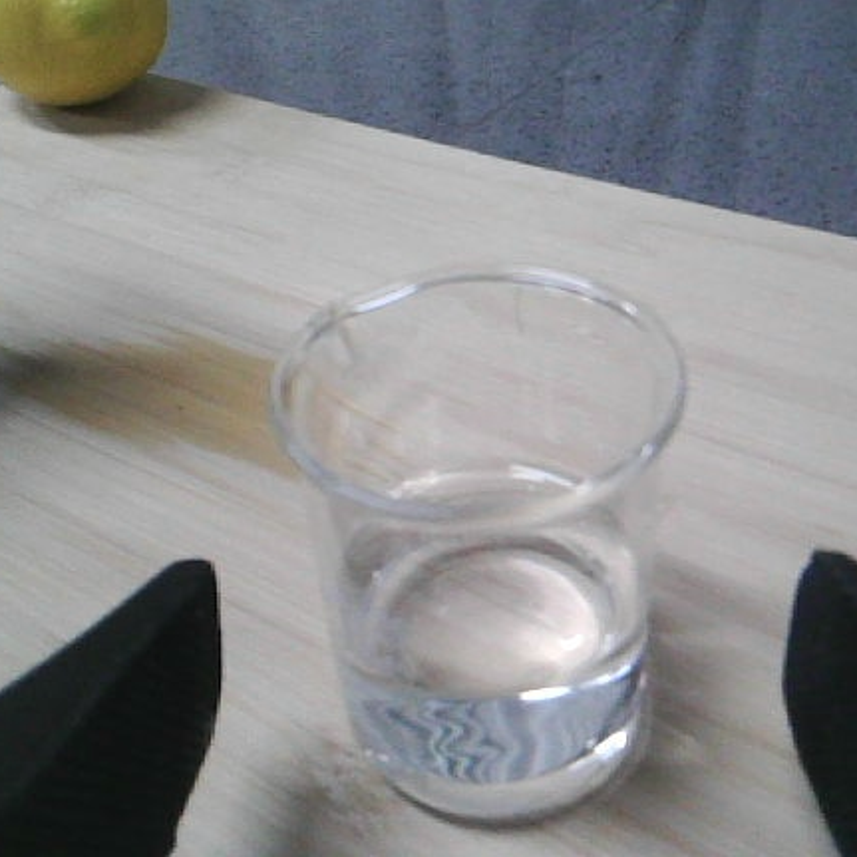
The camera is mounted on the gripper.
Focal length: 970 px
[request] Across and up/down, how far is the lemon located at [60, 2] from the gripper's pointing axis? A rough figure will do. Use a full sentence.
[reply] To line the gripper up with the lemon located at [60, 2] in its own frame, it should move 139 mm left and 67 mm up.
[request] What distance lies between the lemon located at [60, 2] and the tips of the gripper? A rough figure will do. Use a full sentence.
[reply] The gap from the gripper tips to the lemon located at [60, 2] is around 272 mm.
